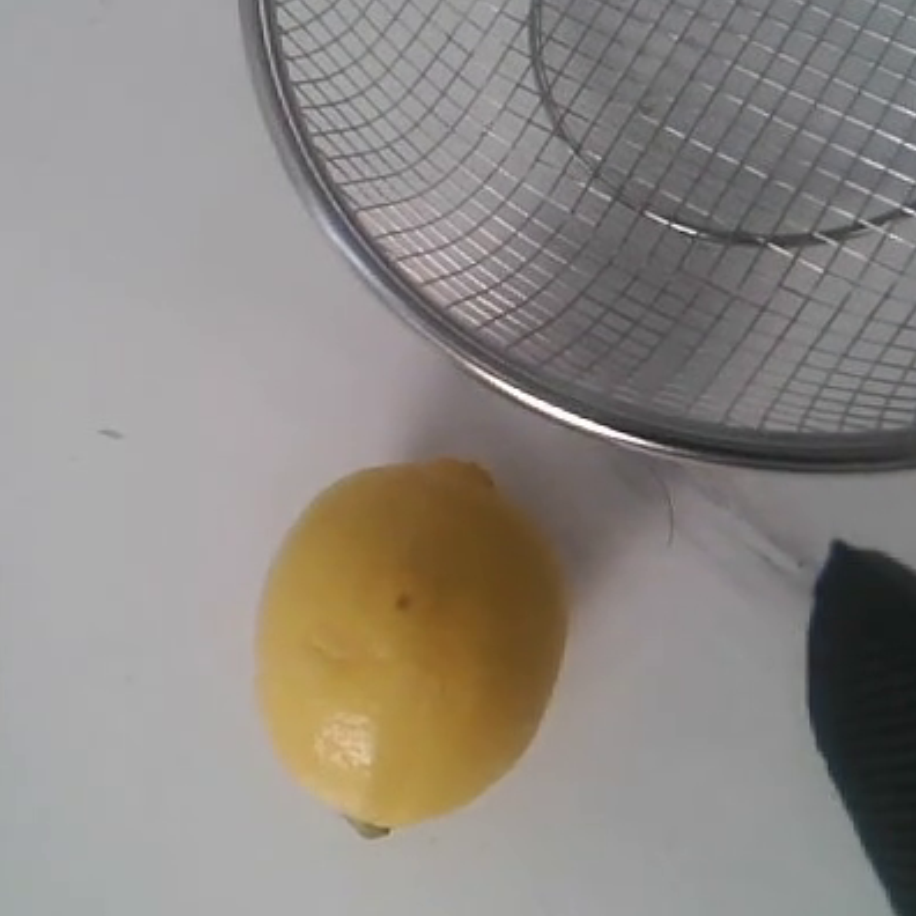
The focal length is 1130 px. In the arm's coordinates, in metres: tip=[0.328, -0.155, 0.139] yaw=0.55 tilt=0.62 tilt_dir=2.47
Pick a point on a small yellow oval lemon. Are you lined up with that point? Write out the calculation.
Small yellow oval lemon: at (412, 644)
Where the gripper would land if lowered straight down: (501, 613)
Error right in the picture ≈ -0.014 m
Error up in the picture ≈ -0.006 m
Picture right, in the arm's axes = (cos(yaw), sin(yaw)) = (cos(0.55), sin(0.55)) = (0.853, 0.523)
Picture up, in the arm's axes = (-sin(yaw), cos(yaw)) = (-0.523, 0.853)
Move = error right × picture right + error up × picture up = -0.014 × (0.853, 0.523) + (-0.006) × (-0.523, 0.853) = (-0.009, -0.012) m
Target = tip + move = (0.328, -0.155) + (-0.009, -0.012) = (0.319, -0.167) m
Length of the move = √((-0.009)² + (-0.012)²) = 0.015 m
Lined up (within 0.02 m)? 0.015 < 0.02, so yes
